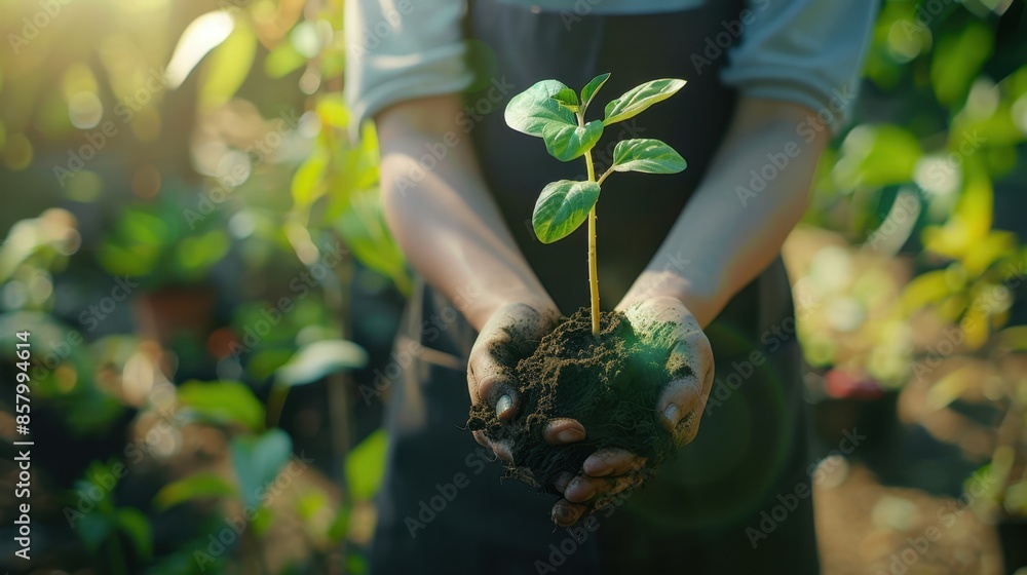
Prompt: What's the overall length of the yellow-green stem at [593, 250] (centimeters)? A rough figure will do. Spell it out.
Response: Fourteen centimetres.

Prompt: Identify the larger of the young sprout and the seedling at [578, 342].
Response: The seedling.

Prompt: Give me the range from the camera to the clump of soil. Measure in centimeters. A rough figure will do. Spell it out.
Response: Eighty-one centimetres.

